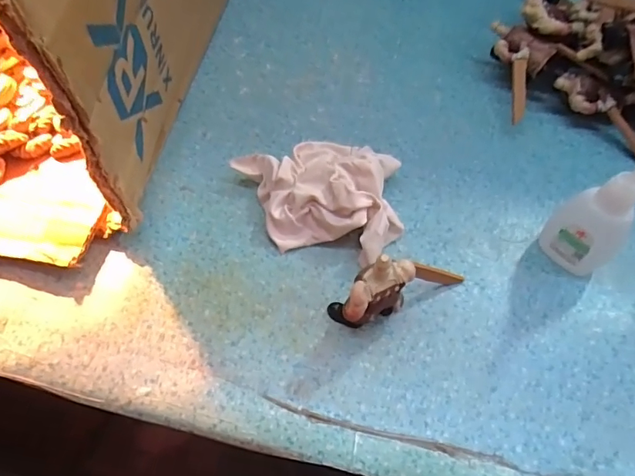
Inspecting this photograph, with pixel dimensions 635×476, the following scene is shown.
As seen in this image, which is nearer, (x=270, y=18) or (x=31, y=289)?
(x=31, y=289)

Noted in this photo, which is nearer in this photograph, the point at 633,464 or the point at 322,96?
the point at 633,464

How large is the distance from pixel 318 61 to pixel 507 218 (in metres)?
0.180

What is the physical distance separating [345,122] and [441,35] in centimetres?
11.9

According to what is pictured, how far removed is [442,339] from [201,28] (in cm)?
28.0

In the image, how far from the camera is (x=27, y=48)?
158 millimetres

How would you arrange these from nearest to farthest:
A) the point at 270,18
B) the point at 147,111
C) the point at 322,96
the point at 147,111 → the point at 322,96 → the point at 270,18

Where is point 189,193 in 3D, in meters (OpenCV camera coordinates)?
(-0.079, -0.027, 0.287)

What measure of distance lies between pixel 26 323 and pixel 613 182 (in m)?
0.300

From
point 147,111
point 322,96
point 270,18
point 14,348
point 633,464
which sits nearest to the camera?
point 633,464

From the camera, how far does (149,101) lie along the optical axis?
0.885 feet

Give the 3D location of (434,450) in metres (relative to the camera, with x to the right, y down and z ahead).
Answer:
(0.053, 0.097, 0.213)

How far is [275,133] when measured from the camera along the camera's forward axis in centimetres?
31.5

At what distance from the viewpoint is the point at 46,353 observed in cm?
23.4

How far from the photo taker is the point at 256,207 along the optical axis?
0.284m

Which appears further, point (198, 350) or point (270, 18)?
point (270, 18)

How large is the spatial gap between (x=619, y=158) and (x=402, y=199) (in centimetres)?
14.7

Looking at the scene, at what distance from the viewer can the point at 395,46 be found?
1.181ft

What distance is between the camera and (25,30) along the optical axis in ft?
0.506

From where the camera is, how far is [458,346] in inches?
9.46

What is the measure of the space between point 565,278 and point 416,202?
93 mm

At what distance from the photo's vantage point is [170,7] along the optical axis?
0.941ft

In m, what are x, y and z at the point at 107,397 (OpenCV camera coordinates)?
(-0.101, 0.077, 0.226)
